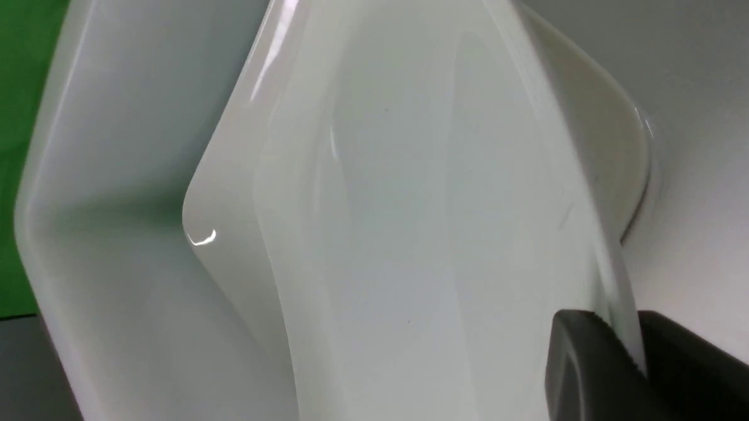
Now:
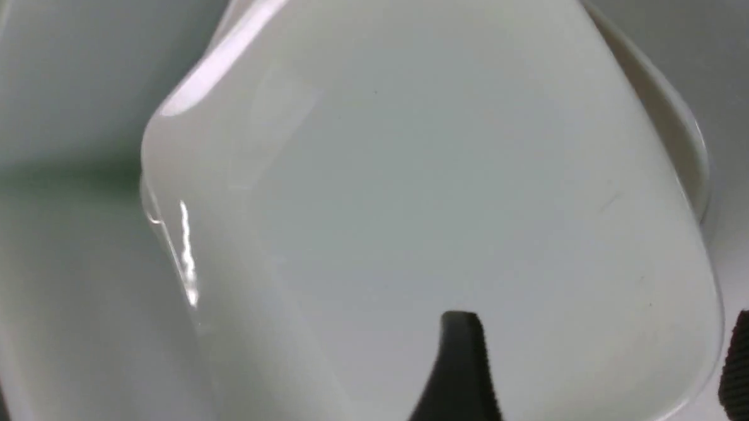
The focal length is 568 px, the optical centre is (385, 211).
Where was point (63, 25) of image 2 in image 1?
[120, 82]
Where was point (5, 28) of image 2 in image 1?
[75, 89]
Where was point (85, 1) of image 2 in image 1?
[137, 61]
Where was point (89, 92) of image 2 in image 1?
[143, 137]
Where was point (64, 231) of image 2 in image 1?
[129, 257]
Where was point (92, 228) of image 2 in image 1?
[152, 253]
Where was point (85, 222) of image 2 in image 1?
[146, 249]
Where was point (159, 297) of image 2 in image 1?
[214, 307]
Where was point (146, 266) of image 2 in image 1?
[200, 282]
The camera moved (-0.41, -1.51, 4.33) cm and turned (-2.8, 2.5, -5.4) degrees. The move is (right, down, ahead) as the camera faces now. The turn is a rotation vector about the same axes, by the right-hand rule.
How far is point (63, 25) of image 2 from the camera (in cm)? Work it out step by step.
In image 1: (120, 82)
Lens distortion: small
With the camera's turn undone = (120, 82) rotated by (2.8, -2.5, 5.4) degrees = (101, 23)
Parallax in x = 101 - 63 = 38 px
Pixels from centre = 101 - 385 = -284 px
Depth = (focal length * move right - pixels from centre * move ahead) / parallax = (568 * (-0.41) - (-284) * 4.33) / 38 = (-232.88 - (-1229.72)) / 38 = 996.84 / 38 = 26.2 cm
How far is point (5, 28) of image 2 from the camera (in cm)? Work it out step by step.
In image 1: (75, 89)
Lens distortion: small
With the camera's turn undone = (75, 89) rotated by (2.8, -2.5, 5.4) degrees = (52, 25)
Parallax in x = 52 - 5 = 47 px
Pixels from centre = 52 - 385 = -333 px
Depth = (focal length * move right - pixels from centre * move ahead) / parallax = (568 * (-0.41) - (-333) * 4.33) / 47 = (-232.88 - (-1441.89)) / 47 = 1209.01 / 47 = 25.7 cm
